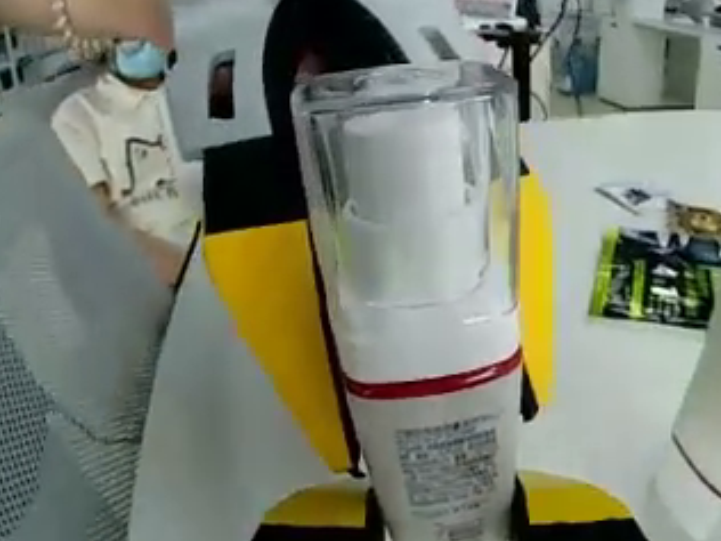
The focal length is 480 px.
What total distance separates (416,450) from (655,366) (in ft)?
0.63

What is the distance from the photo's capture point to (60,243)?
0.26 metres

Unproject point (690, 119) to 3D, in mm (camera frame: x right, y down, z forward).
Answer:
(474, -226, 561)

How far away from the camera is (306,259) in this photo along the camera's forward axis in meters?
0.09

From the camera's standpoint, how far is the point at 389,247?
62mm

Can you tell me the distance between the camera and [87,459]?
8.12 inches

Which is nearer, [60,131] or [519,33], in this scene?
[519,33]

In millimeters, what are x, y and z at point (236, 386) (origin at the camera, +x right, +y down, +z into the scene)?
(-68, 62, 249)

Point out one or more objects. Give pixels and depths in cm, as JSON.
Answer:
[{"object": "white pump bottle", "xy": [411, 311], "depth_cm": 6.6}]

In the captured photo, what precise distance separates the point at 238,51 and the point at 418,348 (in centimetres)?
8.7

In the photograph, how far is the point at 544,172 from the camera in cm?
43.7

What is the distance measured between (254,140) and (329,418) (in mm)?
59

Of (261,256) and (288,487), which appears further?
(288,487)

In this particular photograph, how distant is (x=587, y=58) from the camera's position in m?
3.35

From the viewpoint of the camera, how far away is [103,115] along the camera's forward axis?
74.9cm

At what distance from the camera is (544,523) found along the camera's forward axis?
7.9 cm

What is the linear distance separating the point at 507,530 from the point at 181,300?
29.2 centimetres

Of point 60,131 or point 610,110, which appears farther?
point 610,110
